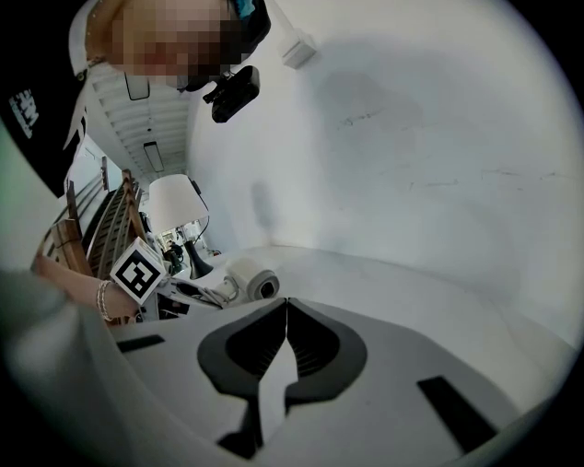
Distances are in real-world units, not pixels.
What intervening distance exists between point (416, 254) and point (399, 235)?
5.3 cm

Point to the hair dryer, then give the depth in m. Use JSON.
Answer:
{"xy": [254, 280], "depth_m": 0.222}

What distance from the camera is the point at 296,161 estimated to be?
0.381 metres

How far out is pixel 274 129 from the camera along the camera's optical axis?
397mm

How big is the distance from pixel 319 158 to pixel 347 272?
28.1cm

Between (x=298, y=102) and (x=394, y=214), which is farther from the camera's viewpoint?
(x=298, y=102)

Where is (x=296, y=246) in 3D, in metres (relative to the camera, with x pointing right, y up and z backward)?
(0.015, -0.048, -0.522)

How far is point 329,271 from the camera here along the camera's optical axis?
1.054ft

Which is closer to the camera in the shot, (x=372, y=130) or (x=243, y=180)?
(x=372, y=130)

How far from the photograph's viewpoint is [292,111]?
1.050 ft

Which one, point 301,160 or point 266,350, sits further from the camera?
point 301,160

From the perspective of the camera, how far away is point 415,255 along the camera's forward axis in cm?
22.2

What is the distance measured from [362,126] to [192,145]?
2.688 meters

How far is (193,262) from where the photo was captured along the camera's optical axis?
17.69 inches

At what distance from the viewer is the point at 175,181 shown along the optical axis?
35.9 centimetres

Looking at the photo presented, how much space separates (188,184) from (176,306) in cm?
40.5

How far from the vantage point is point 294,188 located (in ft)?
1.398

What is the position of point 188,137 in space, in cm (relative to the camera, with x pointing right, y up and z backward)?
(-198.7, 183.9, -198.1)
